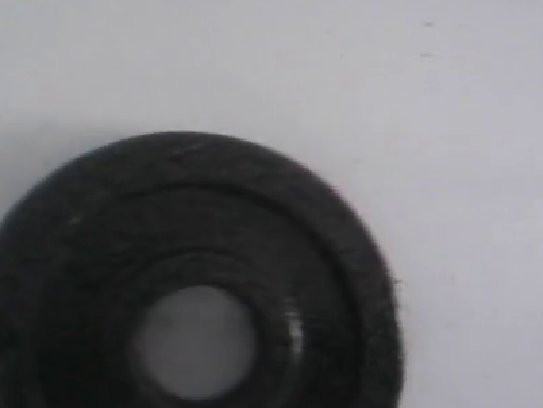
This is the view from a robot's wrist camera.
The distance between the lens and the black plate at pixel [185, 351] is 15 cm.
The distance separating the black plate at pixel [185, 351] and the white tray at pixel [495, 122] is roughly 9 cm.
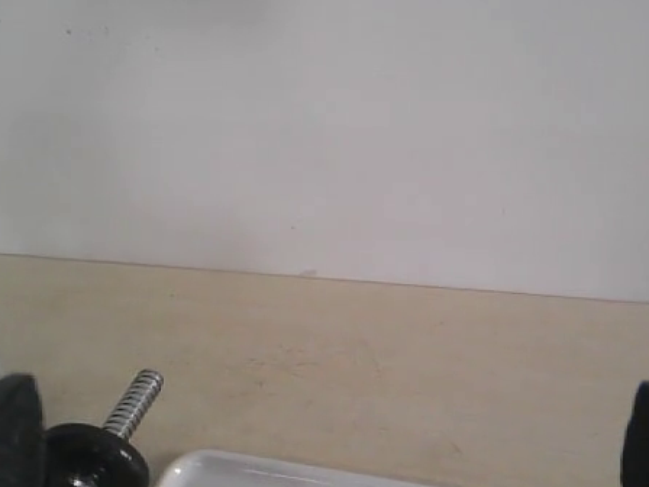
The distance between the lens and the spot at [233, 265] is 83 cm.
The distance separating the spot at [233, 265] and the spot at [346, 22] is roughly 32 cm.
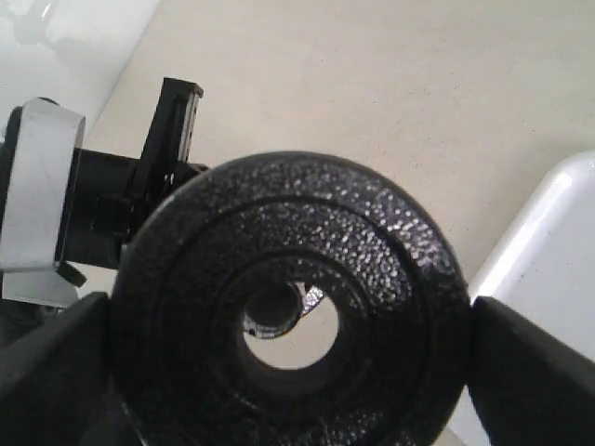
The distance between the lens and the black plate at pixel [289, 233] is 11 cm.
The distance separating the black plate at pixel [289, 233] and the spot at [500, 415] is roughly 6 cm.
